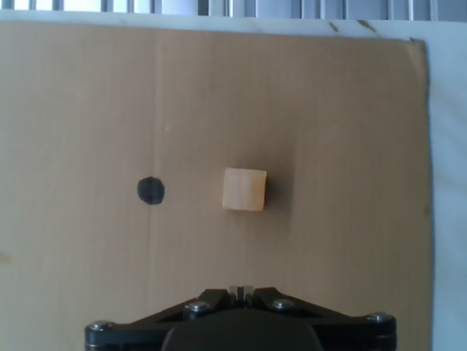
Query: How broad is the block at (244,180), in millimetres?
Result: 29 mm
